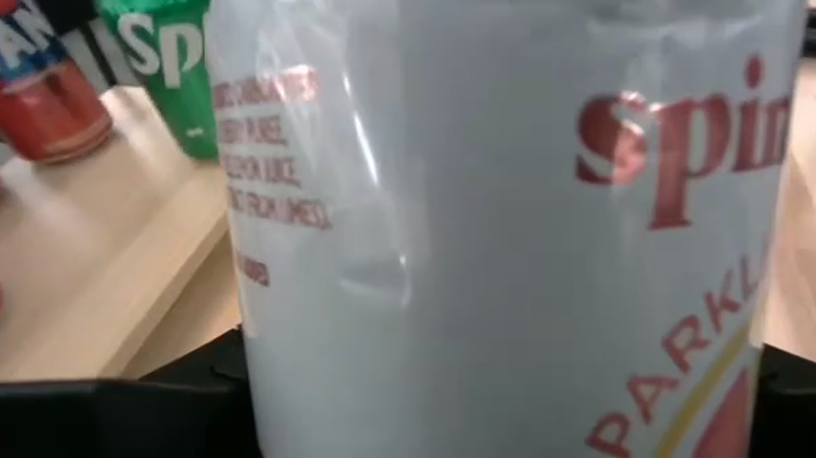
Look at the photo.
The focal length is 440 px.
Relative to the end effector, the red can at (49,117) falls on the left.
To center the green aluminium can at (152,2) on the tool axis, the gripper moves 15.2 centimeters left and 8.3 centimeters up.
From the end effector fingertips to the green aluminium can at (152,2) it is 23.0 centimeters.
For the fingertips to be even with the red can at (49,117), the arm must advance 19.5 centimeters.
